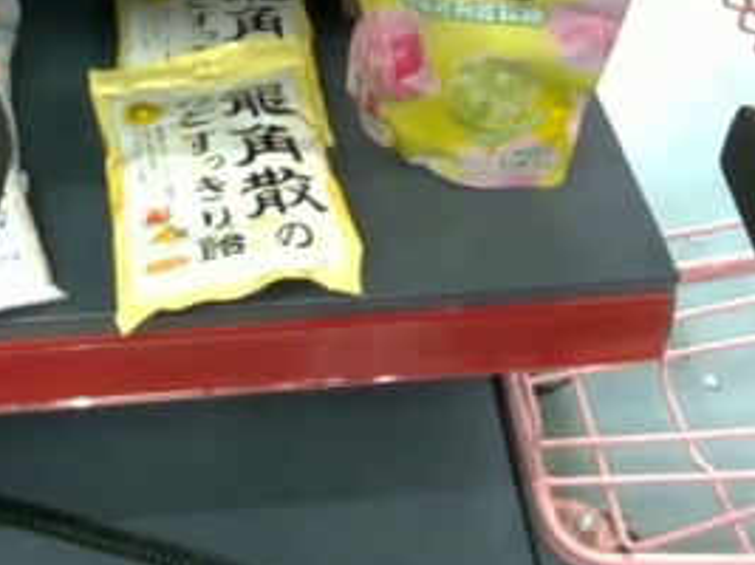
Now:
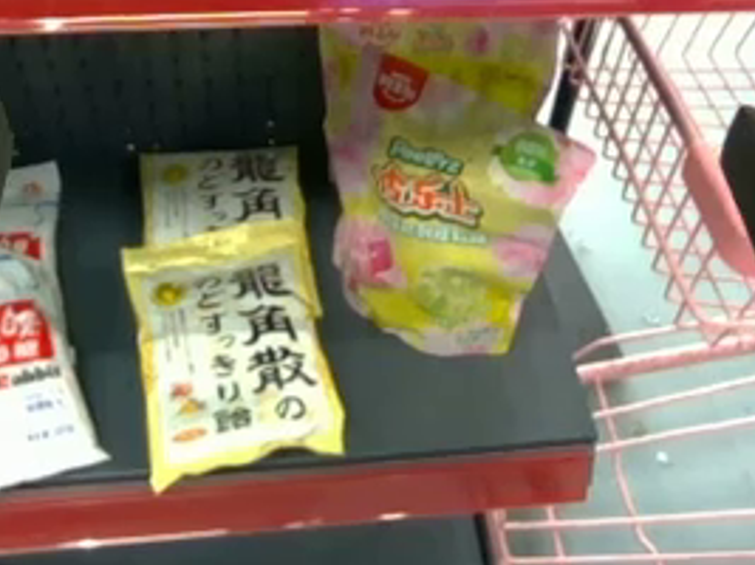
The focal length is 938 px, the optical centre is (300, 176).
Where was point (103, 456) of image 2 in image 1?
[57, 294]
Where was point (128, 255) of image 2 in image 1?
[97, 77]
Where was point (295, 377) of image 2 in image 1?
[300, 201]
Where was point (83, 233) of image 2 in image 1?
[45, 61]
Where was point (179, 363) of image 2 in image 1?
[155, 186]
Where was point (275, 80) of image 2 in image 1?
out of view
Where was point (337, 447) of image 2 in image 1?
[354, 285]
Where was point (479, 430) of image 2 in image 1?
[531, 268]
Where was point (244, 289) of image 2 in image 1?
[238, 107]
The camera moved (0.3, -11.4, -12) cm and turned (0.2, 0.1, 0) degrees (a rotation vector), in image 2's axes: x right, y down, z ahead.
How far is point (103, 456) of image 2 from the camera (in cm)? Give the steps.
In image 1: (57, 294)
Lens distortion: small
With the camera's turn undone = (57, 294) rotated by (-0.2, -0.1, 0) degrees = (55, 297)
Parallax in y = 297 - 456 = -159 px
Pixels from centre = 297 - 176 = 121 px
Depth = (focal length * move down - pixels from centre * move ahead) / parallax = (938 * (-11.4) - 121 * (-12)) / (-159) = (-10693.2 - (-1452)) / (-159) = -9241.2 / (-159) = 58.1 cm
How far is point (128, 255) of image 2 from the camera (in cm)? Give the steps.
In image 1: (97, 77)
Lens distortion: small
With the camera's turn undone = (97, 77) rotated by (-0.2, -0.1, 0) degrees = (95, 80)
Parallax in y = 80 - 255 = -175 px
Pixels from centre = 80 - 176 = -96 px
Depth = (focal length * move down - pixels from centre * move ahead) / parallax = (938 * (-11.4) - (-96) * (-12)) / (-175) = (-10693.2 - 1152) / (-175) = -11845.2 / (-175) = 67.7 cm
